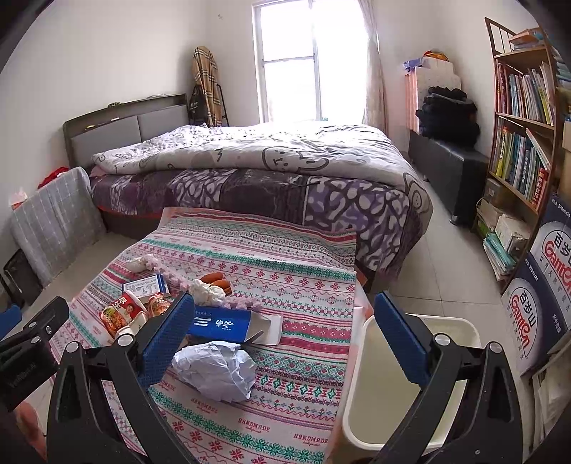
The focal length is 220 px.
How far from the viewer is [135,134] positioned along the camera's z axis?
5.088 feet

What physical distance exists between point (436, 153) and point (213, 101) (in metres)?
2.519

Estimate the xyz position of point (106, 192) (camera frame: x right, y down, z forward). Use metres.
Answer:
(-1.044, -0.237, 0.953)

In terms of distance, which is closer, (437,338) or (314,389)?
(437,338)

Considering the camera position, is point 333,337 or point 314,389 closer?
point 314,389

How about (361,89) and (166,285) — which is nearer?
(166,285)

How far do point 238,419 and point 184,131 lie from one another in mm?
2173

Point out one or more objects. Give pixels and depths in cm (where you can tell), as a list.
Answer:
- bookshelf [525, 118]
- bed [286, 168]: 65.2 cm
- blue box [221, 325]: 29.6 cm
- crumpled white paper ball [216, 369]: 21.7 cm
- cream bin [460, 330]: 27.2 cm

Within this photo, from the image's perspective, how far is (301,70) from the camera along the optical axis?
6.900ft

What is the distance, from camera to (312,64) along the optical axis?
202.4 cm

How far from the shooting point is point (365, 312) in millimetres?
342

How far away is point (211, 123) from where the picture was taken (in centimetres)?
235.1

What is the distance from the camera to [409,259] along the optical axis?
81.4cm

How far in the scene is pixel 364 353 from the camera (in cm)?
27.3

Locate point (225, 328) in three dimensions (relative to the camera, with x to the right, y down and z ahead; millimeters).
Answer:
(-87, 138, 290)

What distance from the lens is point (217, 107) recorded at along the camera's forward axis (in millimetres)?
2420

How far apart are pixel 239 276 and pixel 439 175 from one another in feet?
4.700

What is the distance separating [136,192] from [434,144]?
1839 millimetres
